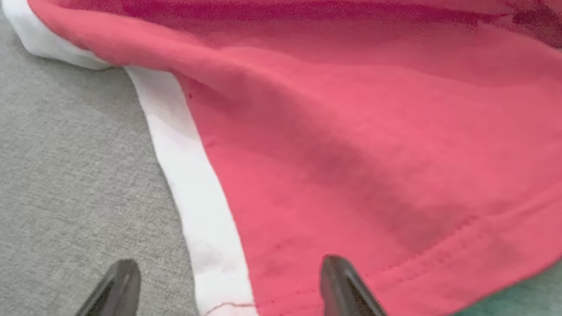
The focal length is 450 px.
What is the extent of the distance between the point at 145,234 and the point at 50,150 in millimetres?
67

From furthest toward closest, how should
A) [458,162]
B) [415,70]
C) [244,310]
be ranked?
[415,70], [458,162], [244,310]

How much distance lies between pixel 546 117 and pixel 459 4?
57 mm

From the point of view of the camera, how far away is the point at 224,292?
0.387 ft

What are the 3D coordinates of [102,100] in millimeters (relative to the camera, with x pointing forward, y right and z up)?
(197, -79, 26)

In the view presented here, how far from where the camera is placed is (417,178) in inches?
5.41

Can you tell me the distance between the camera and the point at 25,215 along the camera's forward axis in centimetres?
14.8

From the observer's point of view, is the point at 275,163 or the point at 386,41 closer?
the point at 275,163

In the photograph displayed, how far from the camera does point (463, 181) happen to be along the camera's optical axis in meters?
0.14

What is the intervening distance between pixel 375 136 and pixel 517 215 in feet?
0.15

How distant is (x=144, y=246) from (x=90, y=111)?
0.275 ft

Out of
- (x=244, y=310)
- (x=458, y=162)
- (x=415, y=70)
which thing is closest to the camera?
(x=244, y=310)

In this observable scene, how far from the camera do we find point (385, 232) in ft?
0.44

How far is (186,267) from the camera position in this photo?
0.13 m

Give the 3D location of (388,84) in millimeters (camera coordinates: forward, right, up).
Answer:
(176, 38, 26)

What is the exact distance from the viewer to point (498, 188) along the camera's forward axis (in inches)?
5.47

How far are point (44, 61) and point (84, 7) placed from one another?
0.113ft

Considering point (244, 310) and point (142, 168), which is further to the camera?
point (142, 168)

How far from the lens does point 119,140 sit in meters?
0.18

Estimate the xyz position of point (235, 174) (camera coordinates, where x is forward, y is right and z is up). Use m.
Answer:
(0.153, -0.015, -0.006)

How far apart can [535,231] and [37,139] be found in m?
0.18

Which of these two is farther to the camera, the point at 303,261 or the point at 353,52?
the point at 353,52

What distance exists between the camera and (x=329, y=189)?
0.15 m
